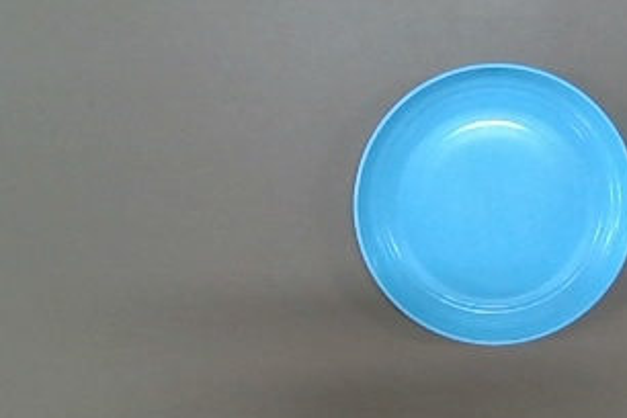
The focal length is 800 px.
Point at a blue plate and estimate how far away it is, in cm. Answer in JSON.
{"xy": [496, 181], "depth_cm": 56.8}
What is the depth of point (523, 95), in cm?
55.4
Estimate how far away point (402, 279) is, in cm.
56.6
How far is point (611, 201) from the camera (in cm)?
56.2
